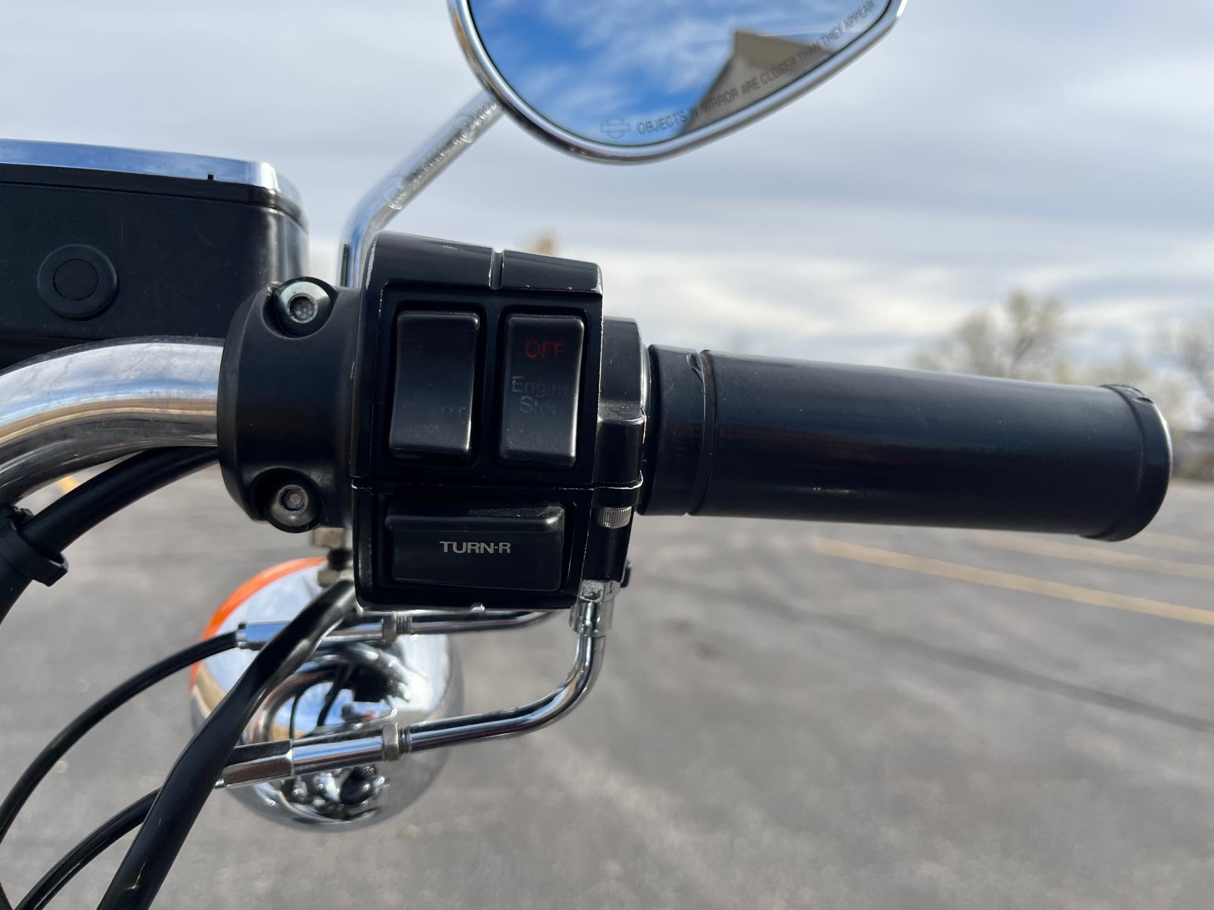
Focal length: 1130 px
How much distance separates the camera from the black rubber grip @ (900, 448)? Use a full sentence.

The camera is separated from the black rubber grip @ (900, 448) by 0.257 m.

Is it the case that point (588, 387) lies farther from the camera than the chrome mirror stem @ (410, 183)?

no

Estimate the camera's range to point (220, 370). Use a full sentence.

Point (220, 370) has a depth from the camera of 0.225 m.

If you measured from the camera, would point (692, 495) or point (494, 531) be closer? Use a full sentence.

Looking at point (692, 495) and point (494, 531), the camera sits closer to point (494, 531).

